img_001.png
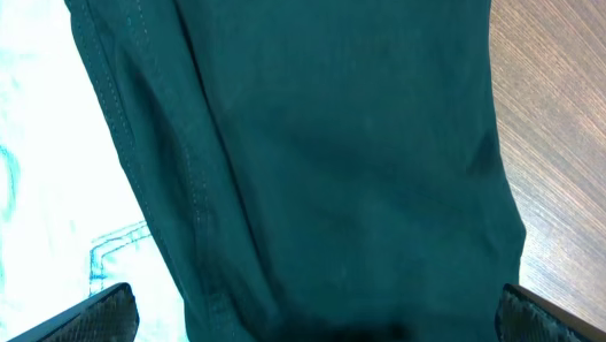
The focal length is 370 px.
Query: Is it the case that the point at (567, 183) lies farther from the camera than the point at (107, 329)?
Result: yes
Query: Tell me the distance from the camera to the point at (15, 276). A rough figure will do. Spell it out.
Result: twenty-one centimetres
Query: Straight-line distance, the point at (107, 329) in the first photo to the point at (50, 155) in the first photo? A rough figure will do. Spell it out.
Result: sixteen centimetres
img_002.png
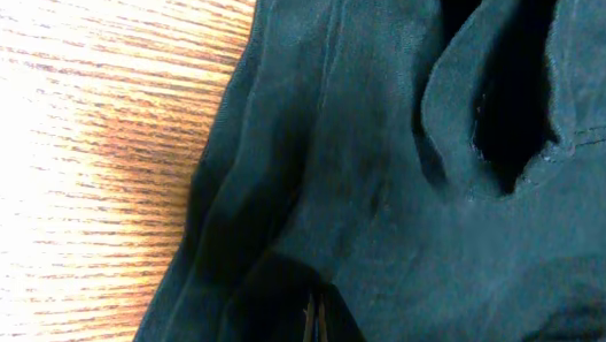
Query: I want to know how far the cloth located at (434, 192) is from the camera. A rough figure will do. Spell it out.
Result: thirteen centimetres
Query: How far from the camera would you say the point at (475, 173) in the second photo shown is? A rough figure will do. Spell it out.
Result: fourteen centimetres
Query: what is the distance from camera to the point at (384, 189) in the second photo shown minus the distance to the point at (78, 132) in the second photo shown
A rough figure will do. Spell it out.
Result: four centimetres
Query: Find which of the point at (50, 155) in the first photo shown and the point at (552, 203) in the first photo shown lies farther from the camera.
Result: the point at (552, 203) in the first photo shown
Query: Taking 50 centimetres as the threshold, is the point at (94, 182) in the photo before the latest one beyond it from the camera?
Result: no
